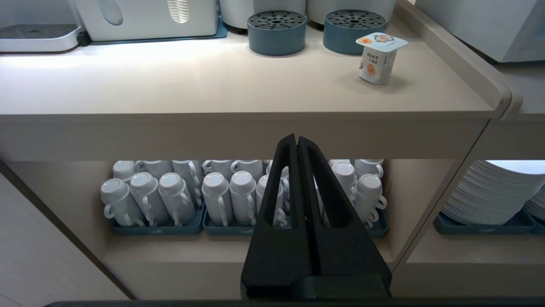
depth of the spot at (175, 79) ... 19.2in
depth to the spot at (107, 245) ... 31.7in
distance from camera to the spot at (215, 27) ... 24.7in
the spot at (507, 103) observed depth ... 15.5in
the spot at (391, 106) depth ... 16.2in
